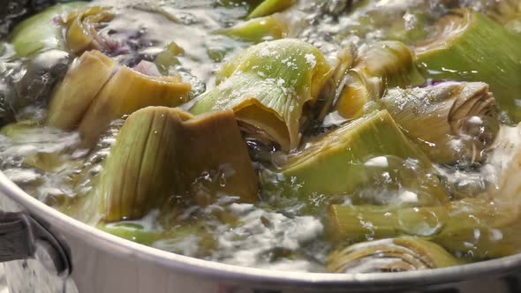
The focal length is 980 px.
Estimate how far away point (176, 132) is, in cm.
36.1
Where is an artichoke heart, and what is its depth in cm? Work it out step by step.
Pixel: (358, 163)
Edge pixels: (261, 174), (429, 161)
Apparent size = √((429 - 261)² + (174 - 161)²) = 169 px
Actual size ≈ 6.3 cm
Depth = focal length × actual size / apparent size = 980 × 6.3 / 169 = 36.5 cm
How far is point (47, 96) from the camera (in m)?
0.42
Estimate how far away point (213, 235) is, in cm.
34.9
